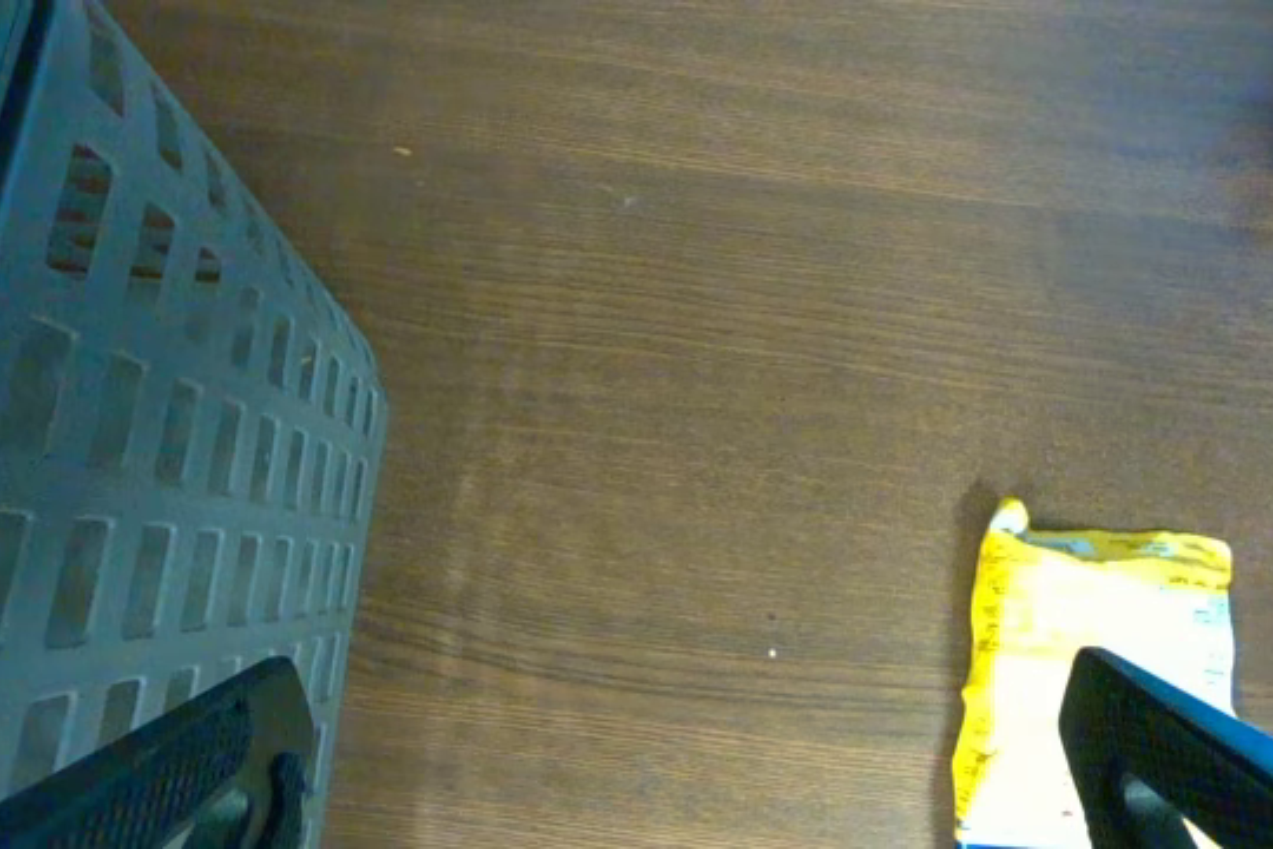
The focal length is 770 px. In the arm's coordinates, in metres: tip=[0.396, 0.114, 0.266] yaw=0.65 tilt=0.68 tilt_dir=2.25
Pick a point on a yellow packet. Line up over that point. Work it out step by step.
Yellow packet: at (1078, 588)
Going straight down, the gripper lands at: (695, 628)
Gap right in the image ≈ 0.173 m
Gap up in the image ≈ 0.021 m
Image right, in the arm's axes = (cos(yaw), sin(yaw)) = (cos(0.65), sin(0.65)) = (0.796, 0.605)
Image up, in the arm's axes = (-sin(yaw), cos(yaw)) = (-0.605, 0.796)
Move = gap right × image right + gap up × image up = 0.173 × (0.796, 0.605) + 0.021 × (-0.605, 0.796) = (0.125, 0.121) m
Goal = tip + move = (0.396, 0.114) + (0.125, 0.121) = (0.521, 0.235) m
Length of the move = √(0.125² + 0.121²) = 0.174 m
Lined up already (within 0.02 m)? 0.174 ≥ 0.02, so no
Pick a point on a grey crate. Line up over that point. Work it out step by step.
Grey crate: at (161, 420)
Going straight down, the gripper lands at: (695, 628)
Gap right in the image ≈ -0.137 m
Gap up in the image ≈ 0.055 m
Image right, in the arm's axes = (cos(yaw), sin(yaw)) = (cos(0.65), sin(0.65)) = (0.796, 0.605)
Image up, in the arm's axes = (-sin(yaw), cos(yaw)) = (-0.605, 0.796)
Move = gap right × image right + gap up × image up = -0.137 × (0.796, 0.605) + 0.055 × (-0.605, 0.796) = (-0.142, -0.039) m
Goal = tip + move = (0.396, 0.114) + (-0.142, -0.039) = (0.254, 0.075) m
Length of the move = √((-0.142)² + (-0.039)²) = 0.147 m
Lined up already (within 0.02 m)? 0.147 ≥ 0.02, so no
